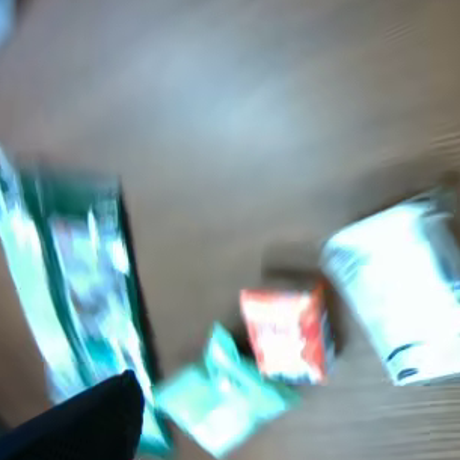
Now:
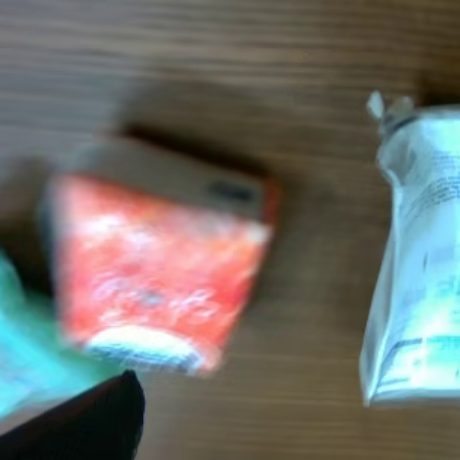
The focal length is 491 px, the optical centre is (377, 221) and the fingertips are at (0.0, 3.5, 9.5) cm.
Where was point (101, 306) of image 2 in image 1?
[266, 350]
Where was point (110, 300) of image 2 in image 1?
[268, 347]
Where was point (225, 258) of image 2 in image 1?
[299, 314]
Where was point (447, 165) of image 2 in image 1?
[348, 249]
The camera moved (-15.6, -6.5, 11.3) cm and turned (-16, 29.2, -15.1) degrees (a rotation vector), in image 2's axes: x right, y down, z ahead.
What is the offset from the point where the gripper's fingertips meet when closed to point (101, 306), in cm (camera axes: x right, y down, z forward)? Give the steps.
Same point in image 1: (266, 350)
Lens distortion: small
With the camera's turn undone = (266, 350) rotated by (16, -29.2, 15.1) degrees = (-76, 144)
Parallax in x = -76 - 101 = -177 px
Pixels from centre = -76 - 377 = -453 px
Depth = (focal length * move right - pixels from centre * move ahead) / parallax = (491 * (-15.6) - (-453) * 11.3) / (-177) = (-7659.6 - (-5118.9)) / (-177) = -2540.7 / (-177) = 14.4 cm
Right of the camera = (x - centre x) * depth / focal length = (101 - 377) * 14.4 / 491 = -8.1 cm
Down from the camera = (y - centre y) * depth / focal length = (306 - 221) * 14.4 / 491 = 2.5 cm
Offset = (right, down, depth) - fingertips = (-8.1, 2.5, 14.4) - (0.0, 3.5, 9.5) = (-8.1, -1.0, 4.9) cm
Is that point where the fingertips would close? no
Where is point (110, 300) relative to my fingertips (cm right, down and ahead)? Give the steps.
Same point in image 1: (268, 347)
Lens distortion: small
With the camera's turn undone = (268, 347) rotated by (16, -29.2, 15.1) degrees = (-72, 141)
Parallax in x = -72 - 110 = -182 px
Pixels from centre = -72 - 377 = -449 px
Depth = (focal length * move right - pixels from centre * move ahead) / parallax = (491 * (-15.6) - (-449) * 11.3) / (-182) = (-7659.6 - (-5073.7)) / (-182) = -2585.9 / (-182) = 14.2 cm
Right of the camera = (x - centre x) * depth / focal length = (110 - 377) * 14.2 / 491 = -7.7 cm
Down from the camera = (y - centre y) * depth / focal length = (300 - 221) * 14.2 / 491 = 2.3 cm
Offset = (right, down, depth) - fingertips = (-7.7, 2.3, 14.2) - (0.0, 3.5, 9.5) = (-7.7, -1.2, 4.7) cm
Is that point where the fingertips would close? no
